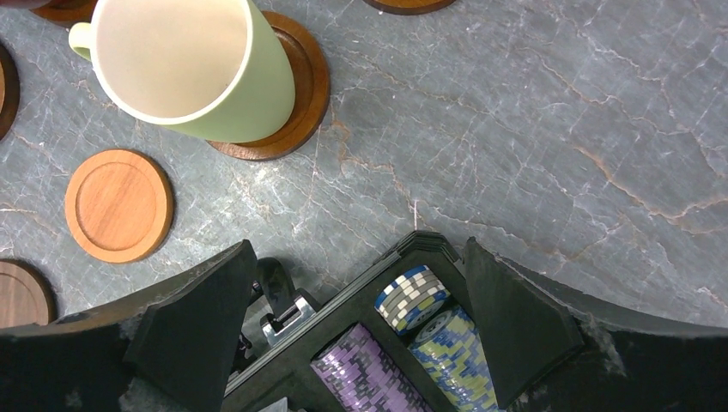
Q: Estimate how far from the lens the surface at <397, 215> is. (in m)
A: 0.270 meters.
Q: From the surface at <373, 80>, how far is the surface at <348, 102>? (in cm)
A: 2.4 centimeters.
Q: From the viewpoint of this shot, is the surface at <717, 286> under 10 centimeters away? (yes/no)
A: No.
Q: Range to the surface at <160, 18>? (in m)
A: 0.195 meters.
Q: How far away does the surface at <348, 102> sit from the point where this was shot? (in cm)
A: 27.4 centimeters.
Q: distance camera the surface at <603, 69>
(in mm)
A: 254 millimeters.
